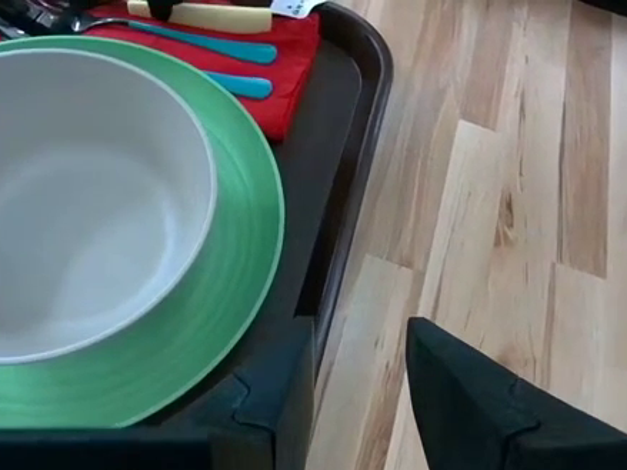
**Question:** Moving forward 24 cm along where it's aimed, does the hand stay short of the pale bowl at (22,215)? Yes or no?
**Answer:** no

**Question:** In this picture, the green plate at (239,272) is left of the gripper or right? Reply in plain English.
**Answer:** Confirmed: left.

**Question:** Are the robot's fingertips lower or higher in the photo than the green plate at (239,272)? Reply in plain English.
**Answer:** In the photo, the robot's fingertips appear lower than the green plate at (239,272).

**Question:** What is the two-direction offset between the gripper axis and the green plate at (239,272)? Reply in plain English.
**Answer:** The in-plane displacement from the gripper axis to the green plate at (239,272) amounts to 5.9 cm left and 3.9 cm down.

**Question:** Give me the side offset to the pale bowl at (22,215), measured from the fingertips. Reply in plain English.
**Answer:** 18.9 cm left, approximately.

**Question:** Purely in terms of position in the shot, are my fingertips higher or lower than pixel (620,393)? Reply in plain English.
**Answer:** The fingertips are higher in the shot.

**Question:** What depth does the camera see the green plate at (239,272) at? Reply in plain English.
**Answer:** The camera is 26.2 cm from the green plate at (239,272).

